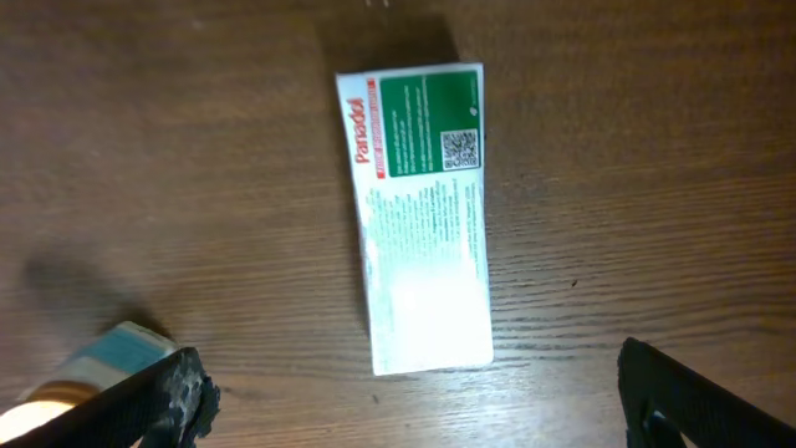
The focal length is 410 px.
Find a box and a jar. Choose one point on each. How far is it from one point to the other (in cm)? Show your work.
Box: pixel (423, 218), depth ≈ 15.2 cm
Jar: pixel (87, 367), depth ≈ 15.4 cm
Gap in the image plane ≈ 14.1 cm
Depth gap = 15.4 − 15.2 = 0.2 cm
Distance = √(gap in the image plane² + depth gap²) = √(14.1² + 0.2²) = 14.1 cm
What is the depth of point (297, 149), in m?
0.169
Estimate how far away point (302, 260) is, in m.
0.182
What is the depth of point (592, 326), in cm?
20.2
